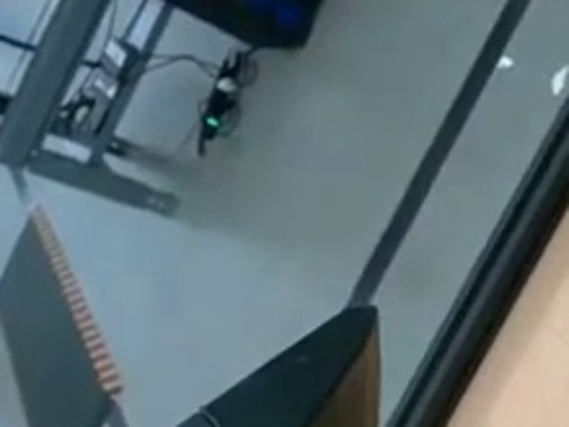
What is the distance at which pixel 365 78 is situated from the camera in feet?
6.951

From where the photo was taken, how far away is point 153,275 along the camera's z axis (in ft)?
9.074

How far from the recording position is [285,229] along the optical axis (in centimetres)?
221.9

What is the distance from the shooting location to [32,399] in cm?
324.0

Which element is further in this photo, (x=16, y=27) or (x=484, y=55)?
(x=16, y=27)

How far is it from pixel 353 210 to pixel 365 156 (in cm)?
13.7

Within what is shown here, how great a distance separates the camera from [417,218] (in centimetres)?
178.8

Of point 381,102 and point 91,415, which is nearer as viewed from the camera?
point 381,102

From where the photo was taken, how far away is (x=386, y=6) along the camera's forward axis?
213.8 centimetres

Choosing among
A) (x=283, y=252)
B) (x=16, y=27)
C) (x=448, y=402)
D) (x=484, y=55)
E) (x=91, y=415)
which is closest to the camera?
(x=448, y=402)

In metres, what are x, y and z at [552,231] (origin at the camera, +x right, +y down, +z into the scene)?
(0.132, 0.009, 0.398)

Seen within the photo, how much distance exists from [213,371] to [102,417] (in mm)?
603

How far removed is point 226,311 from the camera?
2.332m

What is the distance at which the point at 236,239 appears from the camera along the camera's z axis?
2410 mm

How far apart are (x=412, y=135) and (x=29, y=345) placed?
2.081 m

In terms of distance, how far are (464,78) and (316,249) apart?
0.561m

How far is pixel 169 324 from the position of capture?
258.2cm

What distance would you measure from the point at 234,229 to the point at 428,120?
0.780 meters

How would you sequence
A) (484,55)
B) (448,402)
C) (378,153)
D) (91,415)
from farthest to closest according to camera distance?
(91,415) > (378,153) > (484,55) > (448,402)

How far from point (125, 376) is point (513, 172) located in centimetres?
155.3

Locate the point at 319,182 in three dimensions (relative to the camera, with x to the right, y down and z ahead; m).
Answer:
(0.097, -0.078, 2.149)

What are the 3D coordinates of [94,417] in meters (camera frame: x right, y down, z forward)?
(-0.573, 0.639, 2.783)

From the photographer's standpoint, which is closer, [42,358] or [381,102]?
[381,102]
